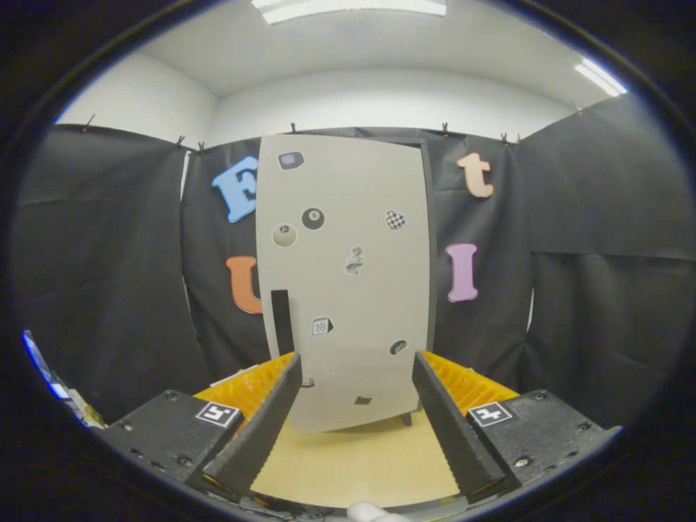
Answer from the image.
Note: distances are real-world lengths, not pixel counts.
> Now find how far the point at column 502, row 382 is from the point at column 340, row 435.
Approximately 1.093 meters
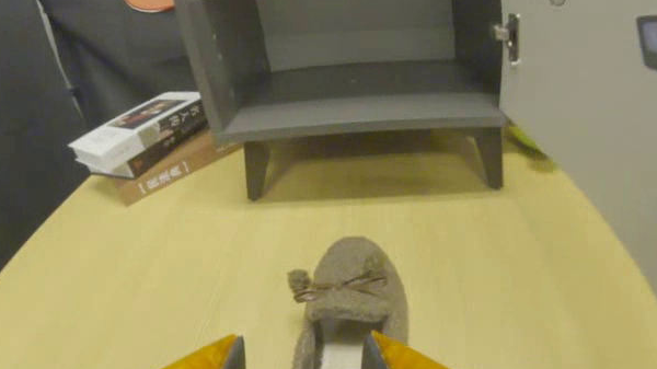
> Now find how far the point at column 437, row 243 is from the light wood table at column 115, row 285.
Approximately 0.383 meters
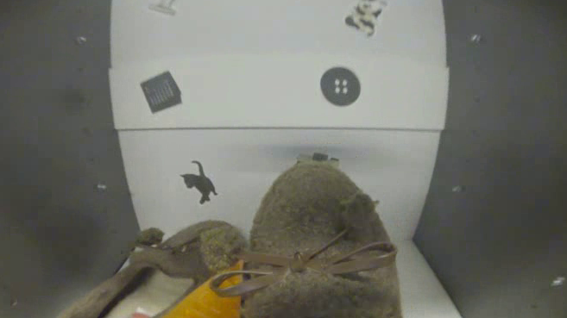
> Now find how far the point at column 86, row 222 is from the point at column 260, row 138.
Approximately 0.187 meters
